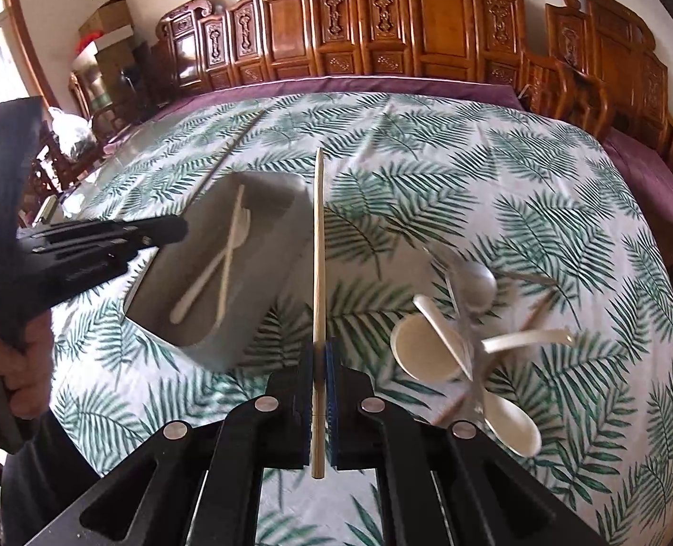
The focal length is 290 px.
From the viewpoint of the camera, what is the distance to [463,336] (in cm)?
20.5

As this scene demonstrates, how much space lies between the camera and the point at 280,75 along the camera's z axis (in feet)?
3.864

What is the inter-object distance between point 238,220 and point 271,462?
0.285 m

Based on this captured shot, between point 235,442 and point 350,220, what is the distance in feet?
0.914

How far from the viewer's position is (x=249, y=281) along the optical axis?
0.219 m

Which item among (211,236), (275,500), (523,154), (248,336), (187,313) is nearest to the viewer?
(275,500)

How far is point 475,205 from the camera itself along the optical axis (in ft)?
1.014

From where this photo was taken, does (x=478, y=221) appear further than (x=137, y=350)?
Yes

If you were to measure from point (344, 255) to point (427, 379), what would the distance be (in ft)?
0.483

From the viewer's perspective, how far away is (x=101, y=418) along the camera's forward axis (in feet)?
0.648

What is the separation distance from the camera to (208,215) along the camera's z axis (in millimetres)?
311

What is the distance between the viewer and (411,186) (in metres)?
0.342

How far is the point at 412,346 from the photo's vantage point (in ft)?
0.648

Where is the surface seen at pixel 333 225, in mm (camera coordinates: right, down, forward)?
(-3, -51, 317)

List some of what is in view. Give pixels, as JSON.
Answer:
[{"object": "pale chopstick", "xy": [319, 240]}]

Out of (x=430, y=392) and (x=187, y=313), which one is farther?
(x=187, y=313)

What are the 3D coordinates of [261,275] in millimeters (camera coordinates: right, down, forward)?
(-61, 2, 234)

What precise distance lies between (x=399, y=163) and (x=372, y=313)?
234 mm
